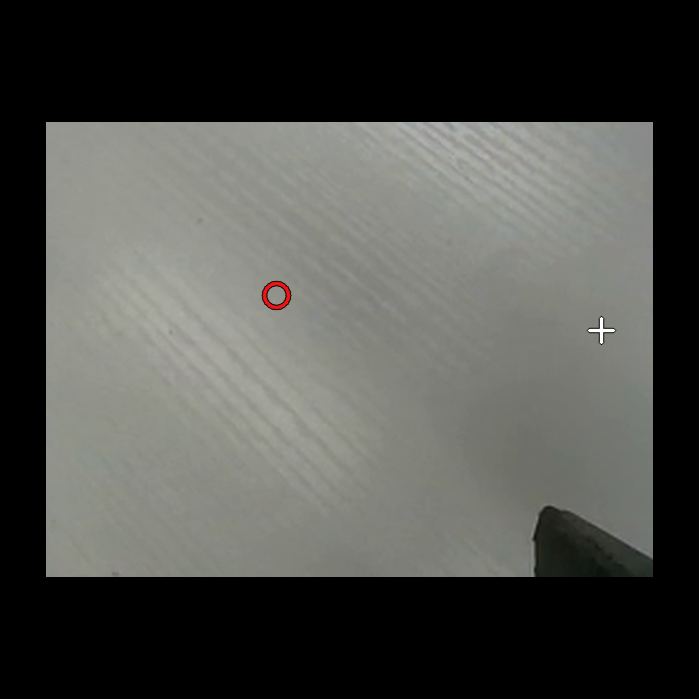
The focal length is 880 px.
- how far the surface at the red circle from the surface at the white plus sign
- 97 mm
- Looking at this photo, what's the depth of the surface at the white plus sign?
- 242 mm
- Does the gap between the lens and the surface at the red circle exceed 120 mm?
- Yep
